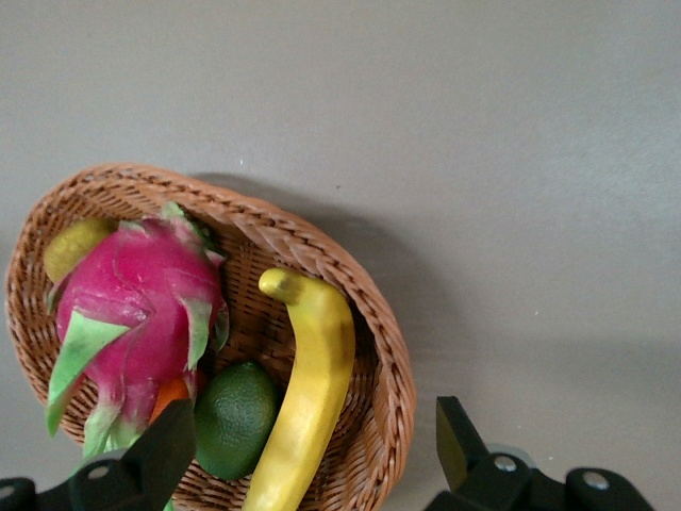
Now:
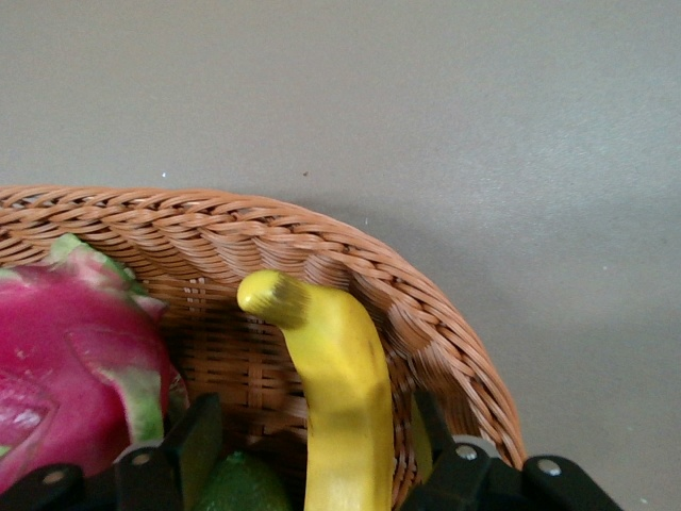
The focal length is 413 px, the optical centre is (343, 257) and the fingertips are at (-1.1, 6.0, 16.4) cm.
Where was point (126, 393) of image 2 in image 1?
[190, 314]
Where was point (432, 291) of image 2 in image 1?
[383, 306]
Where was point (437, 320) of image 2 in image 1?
[380, 325]
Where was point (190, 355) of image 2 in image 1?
[236, 291]
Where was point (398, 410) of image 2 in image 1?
[359, 368]
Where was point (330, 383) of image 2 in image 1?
[309, 341]
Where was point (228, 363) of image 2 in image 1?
[258, 304]
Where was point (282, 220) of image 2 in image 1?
[302, 235]
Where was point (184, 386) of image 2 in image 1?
[227, 311]
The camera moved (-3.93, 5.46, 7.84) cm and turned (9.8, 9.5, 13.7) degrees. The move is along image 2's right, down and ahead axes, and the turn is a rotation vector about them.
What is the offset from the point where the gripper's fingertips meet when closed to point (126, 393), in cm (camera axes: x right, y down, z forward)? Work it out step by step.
Match in image 1: (190, 314)
Lens distortion: small
Without the rotation = (190, 314) rotated by (-9.8, -9.5, -13.7) degrees = (127, 445)
Parallax in y = 445 - 393 = 52 px
Pixels from centre = 445 - 257 = 188 px
Depth = (focal length * move down - pixels from centre * move ahead) / parallax = (413 * 5.46 - 188 * 7.84) / 52 = (2254.98 - 1473.92) / 52 = 781.06 / 52 = 15.0 cm
Right of the camera = (x - centre x) * depth / focal length = (126 - 343) * 15.0 / 413 = -7.9 cm
Down from the camera = (y - centre y) * depth / focal length = (393 - 257) * 15.0 / 413 = 4.9 cm
From the fingertips = (right, down, depth) - fingertips = (-7.9, 4.9, 15.0) - (-1.1, 6.0, 16.4) = (-6.8, -1.1, -1.4) cm
Between the fingers? no
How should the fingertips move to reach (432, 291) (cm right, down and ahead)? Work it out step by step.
Match in image 1: (383, 306)
Lens distortion: small
Without the rotation = (383, 306) rotated by (-9.8, -9.5, -13.7) degrees = (334, 376)
Parallax in x = 334 - 432 = -98 px
Pixels from centre = 334 - 343 = -9 px
Depth = (focal length * move right - pixels from centre * move ahead) / parallax = (413 * (-3.93) - (-9) * 7.84) / (-98) = (-1623.09 - (-70.56)) / (-98) = -1552.53 / (-98) = 15.8 cm
Right of the camera = (x - centre x) * depth / focal length = (432 - 343) * 15.8 / 413 = 3.4 cm
Down from the camera = (y - centre y) * depth / focal length = (291 - 257) * 15.8 / 413 = 1.3 cm
From the fingertips = (right, down, depth) - fingertips = (3.4, 1.3, 15.8) - (-1.1, 6.0, 16.4) = (4.5, -4.7, -0.6) cm
Between the fingers? no
